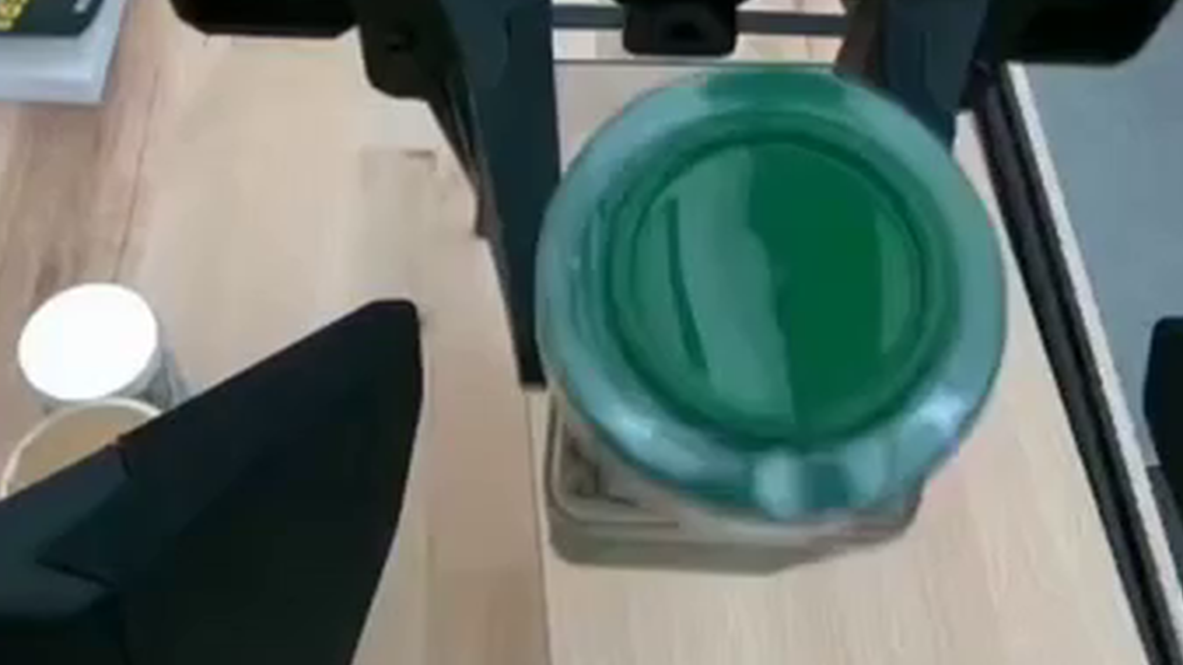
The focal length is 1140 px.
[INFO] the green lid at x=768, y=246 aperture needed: 43 mm
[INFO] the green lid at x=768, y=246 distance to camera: 108 mm
